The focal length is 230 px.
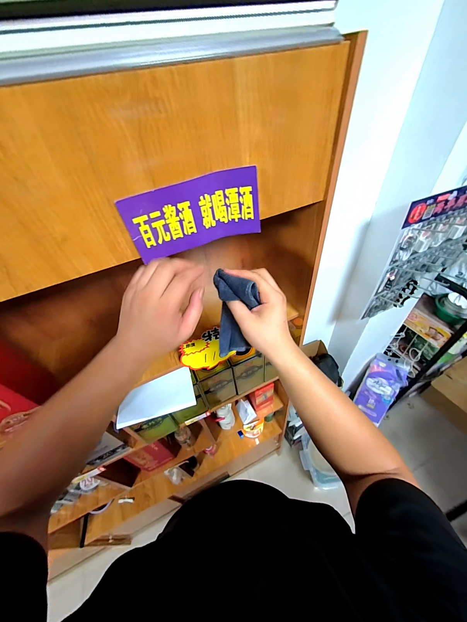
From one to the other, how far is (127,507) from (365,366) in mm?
1674

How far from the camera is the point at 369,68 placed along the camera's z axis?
2.326ft

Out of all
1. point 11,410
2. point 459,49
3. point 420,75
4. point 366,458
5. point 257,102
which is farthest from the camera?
point 420,75

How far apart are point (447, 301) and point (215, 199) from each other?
1.441m

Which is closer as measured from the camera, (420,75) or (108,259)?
(108,259)

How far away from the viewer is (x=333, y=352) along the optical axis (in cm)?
151.2

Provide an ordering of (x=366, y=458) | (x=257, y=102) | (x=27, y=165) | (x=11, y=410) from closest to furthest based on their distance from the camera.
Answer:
(x=27, y=165) → (x=257, y=102) → (x=366, y=458) → (x=11, y=410)

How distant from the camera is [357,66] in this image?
31.4cm

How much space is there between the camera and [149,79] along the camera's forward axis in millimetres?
245

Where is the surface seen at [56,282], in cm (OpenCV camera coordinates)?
(-25.0, -4.1, 32.9)

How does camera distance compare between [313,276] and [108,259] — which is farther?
[313,276]

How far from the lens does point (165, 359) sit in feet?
1.988

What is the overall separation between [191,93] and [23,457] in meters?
0.468

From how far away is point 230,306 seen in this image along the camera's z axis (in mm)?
362

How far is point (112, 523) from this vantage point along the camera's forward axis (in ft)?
3.917

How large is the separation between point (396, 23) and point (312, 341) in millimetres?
1283

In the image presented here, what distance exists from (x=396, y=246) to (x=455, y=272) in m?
0.749

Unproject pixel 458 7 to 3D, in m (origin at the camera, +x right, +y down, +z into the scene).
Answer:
(0.541, -0.729, 0.559)

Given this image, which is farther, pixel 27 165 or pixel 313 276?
pixel 313 276

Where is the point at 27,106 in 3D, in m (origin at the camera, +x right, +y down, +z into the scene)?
(-0.196, -0.194, 0.221)

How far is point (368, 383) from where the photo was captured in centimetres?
166.8

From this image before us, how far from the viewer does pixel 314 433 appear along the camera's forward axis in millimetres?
374

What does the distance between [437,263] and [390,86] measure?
2.301ft
